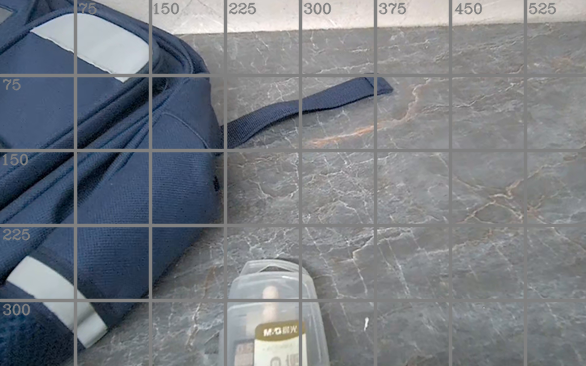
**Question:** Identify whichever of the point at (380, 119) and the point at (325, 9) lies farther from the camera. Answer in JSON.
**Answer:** {"value": "point at (325, 9)"}

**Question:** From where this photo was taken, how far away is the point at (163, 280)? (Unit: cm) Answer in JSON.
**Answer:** {"value_cm": 22.7}

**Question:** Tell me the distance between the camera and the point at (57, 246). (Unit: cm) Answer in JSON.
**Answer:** {"value_cm": 17.2}

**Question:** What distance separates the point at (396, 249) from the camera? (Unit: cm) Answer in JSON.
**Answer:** {"value_cm": 21.9}

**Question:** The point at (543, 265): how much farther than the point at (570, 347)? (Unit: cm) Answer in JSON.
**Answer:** {"value_cm": 3.1}

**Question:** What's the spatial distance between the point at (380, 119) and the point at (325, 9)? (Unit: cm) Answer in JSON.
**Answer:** {"value_cm": 16.2}

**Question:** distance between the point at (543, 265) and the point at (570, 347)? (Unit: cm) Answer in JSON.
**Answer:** {"value_cm": 4.3}

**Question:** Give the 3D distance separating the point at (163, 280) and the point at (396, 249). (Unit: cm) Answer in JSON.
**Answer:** {"value_cm": 12.7}

